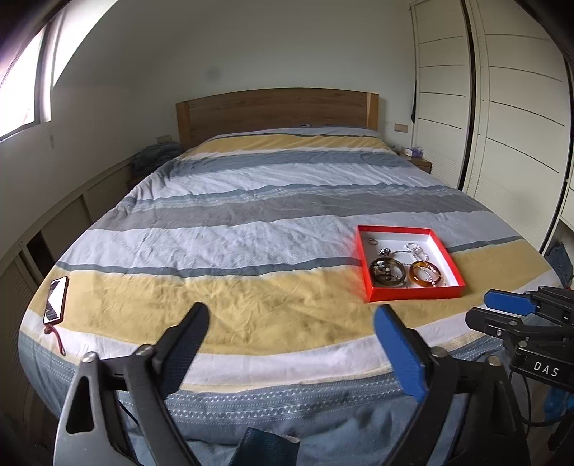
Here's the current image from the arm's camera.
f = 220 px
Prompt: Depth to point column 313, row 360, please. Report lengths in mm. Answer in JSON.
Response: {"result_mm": 274}

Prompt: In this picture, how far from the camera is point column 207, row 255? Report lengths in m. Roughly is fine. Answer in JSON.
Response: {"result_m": 0.47}

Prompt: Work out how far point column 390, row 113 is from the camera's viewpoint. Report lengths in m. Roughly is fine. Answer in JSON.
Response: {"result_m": 1.78}

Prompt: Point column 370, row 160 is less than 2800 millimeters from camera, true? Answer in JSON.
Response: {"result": true}

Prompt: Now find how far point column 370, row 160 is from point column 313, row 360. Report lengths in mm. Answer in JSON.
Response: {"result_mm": 1211}

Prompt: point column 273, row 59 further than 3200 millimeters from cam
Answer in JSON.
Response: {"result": false}

